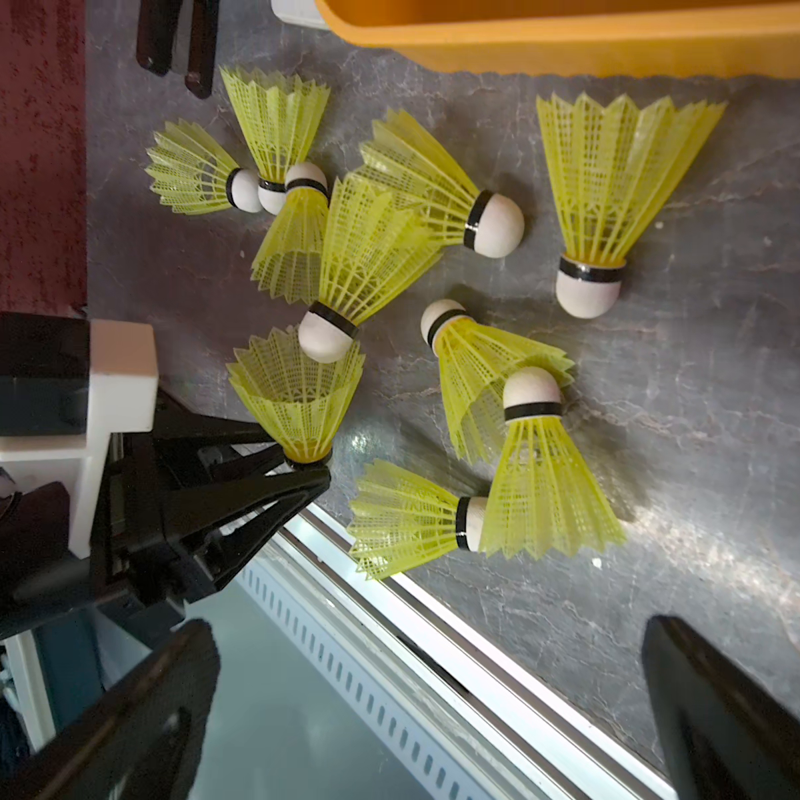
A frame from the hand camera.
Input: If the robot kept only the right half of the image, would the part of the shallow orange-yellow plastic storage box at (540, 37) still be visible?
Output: yes
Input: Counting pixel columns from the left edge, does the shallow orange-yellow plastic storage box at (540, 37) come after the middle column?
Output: yes
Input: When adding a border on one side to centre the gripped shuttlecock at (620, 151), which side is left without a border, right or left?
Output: left
